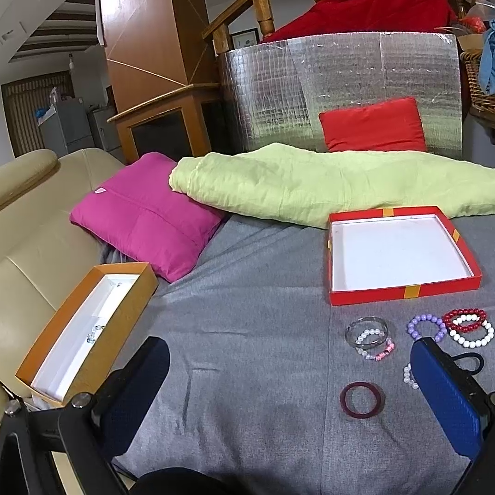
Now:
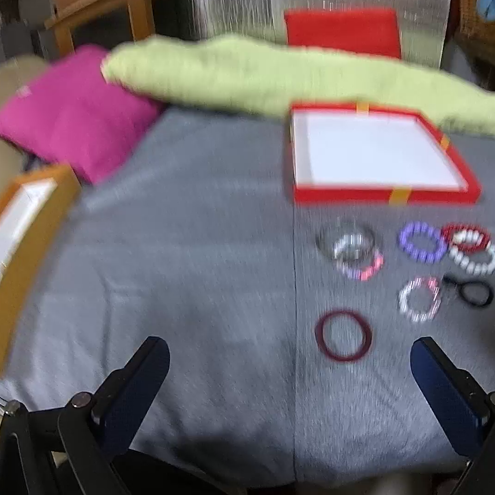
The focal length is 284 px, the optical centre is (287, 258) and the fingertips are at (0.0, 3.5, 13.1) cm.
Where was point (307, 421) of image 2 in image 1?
[331, 459]
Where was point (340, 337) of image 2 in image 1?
[358, 401]
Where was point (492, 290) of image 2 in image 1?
[484, 359]
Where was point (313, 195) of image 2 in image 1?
[345, 299]
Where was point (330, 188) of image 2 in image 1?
[357, 292]
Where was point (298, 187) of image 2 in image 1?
[334, 294]
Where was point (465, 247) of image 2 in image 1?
[463, 328]
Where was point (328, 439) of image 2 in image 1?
[346, 473]
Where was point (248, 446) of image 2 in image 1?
[288, 477]
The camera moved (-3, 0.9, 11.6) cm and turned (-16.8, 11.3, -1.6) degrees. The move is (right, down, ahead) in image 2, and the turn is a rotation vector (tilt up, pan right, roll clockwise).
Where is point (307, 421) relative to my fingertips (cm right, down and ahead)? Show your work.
In image 1: (331, 459)
Lens distortion: too large to triangulate
Depth by eye: about 20.2 cm
Right of the camera: about 1.6 cm
Down from the camera: about 13.3 cm
Offset = (right, down, depth) - fingertips = (1.6, 13.3, 20.2) - (0.0, 3.5, 13.1) = (1.6, 9.8, 7.1) cm
Between the fingers? no
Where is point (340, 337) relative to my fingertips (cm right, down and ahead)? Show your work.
In image 1: (358, 401)
Lens distortion: too large to triangulate
Depth by eye: about 23.9 cm
Right of the camera: about 4.6 cm
Down from the camera: about 7.0 cm
Offset = (right, down, depth) - fingertips = (4.6, 7.0, 23.9) - (0.0, 3.5, 13.1) = (4.6, 3.5, 10.8) cm
Between the fingers? no
